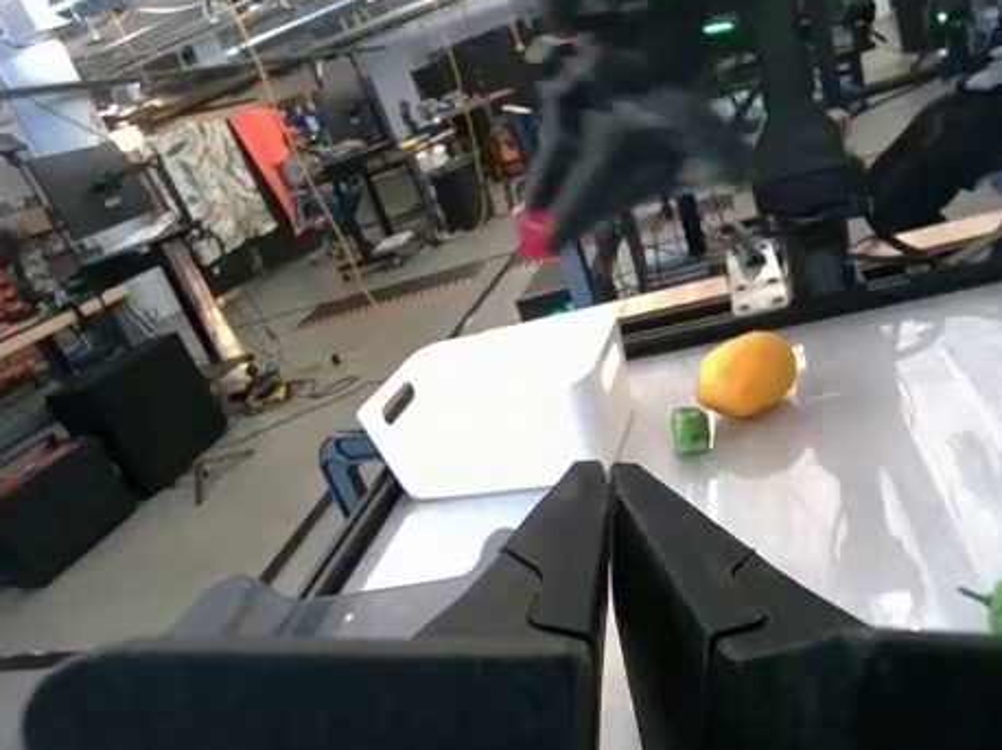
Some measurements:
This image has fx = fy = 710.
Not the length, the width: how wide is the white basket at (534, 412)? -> 20 cm
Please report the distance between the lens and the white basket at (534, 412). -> 48 cm
